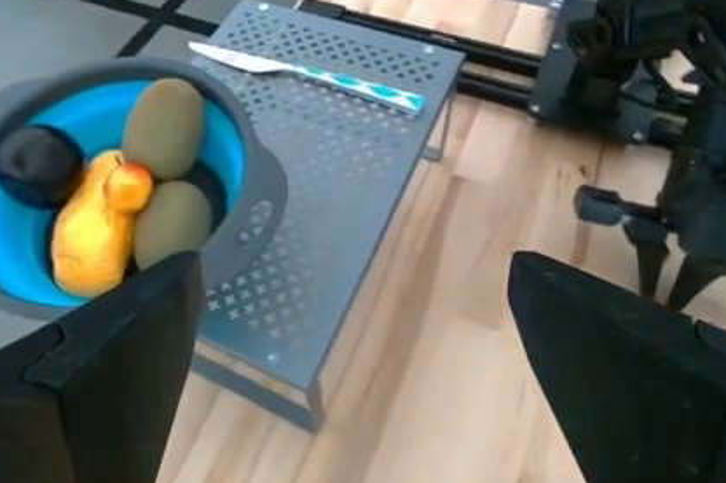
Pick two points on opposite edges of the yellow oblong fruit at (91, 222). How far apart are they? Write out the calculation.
Physical size ≈ 5.3 cm
Edges: (56, 218), (134, 228)
Size in the image = sqrt((134 - 56)^2 + (228 - 218)^2) = 79 px
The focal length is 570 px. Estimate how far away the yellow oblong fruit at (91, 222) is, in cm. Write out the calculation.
Depth = focal length * physical size / size in the image = 570 * 5.3 / 79 = 38.2 cm
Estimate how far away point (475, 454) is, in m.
0.458
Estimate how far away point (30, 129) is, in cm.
37.3
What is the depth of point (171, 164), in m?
0.376
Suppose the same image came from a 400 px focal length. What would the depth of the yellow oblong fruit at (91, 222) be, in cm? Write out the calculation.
Depth = focal length * physical size / size in the image = 400 * 5.3 / 79 = 26.8 cm
